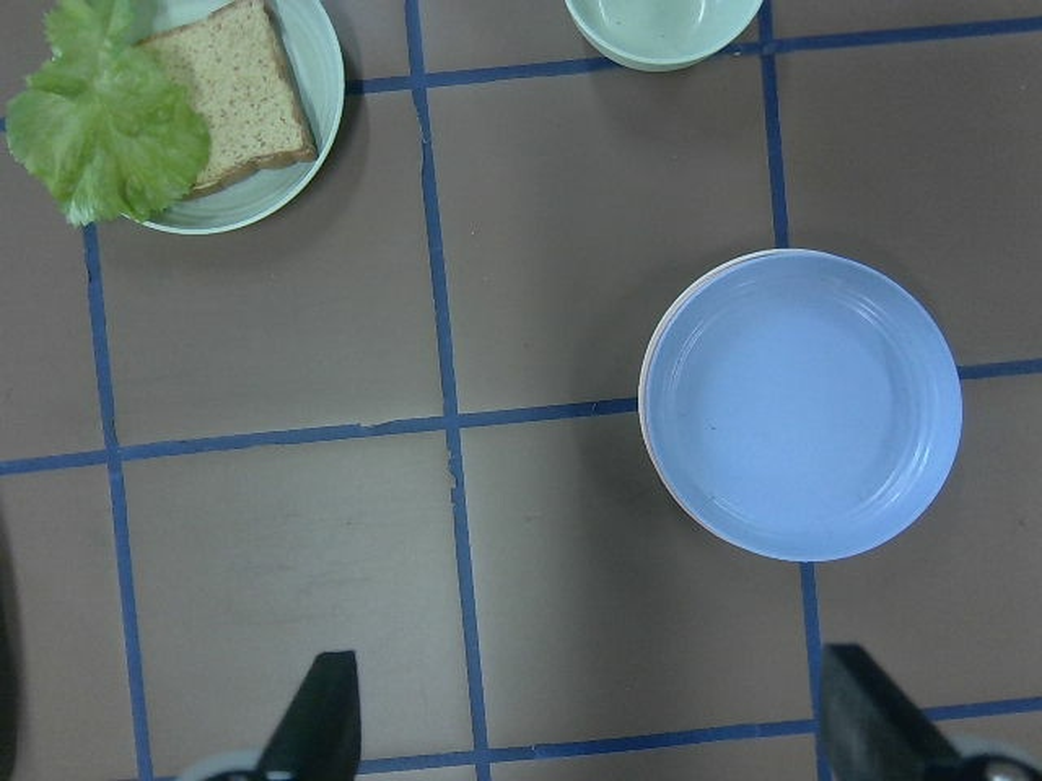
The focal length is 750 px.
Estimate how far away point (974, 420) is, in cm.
53.6
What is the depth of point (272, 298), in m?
0.538
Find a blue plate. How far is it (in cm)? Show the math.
Position in the image: (801, 399)
Opposite edges: (649, 345), (950, 465)
Size in pixels = √((950 − 649)² + (465 − 345)²) = 324 px
Real size ≈ 21.8 cm
Distance = focal length × real size ÷ size in pixels = 750 × 21.8 ÷ 324 = 50.5 cm
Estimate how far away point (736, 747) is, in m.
0.542
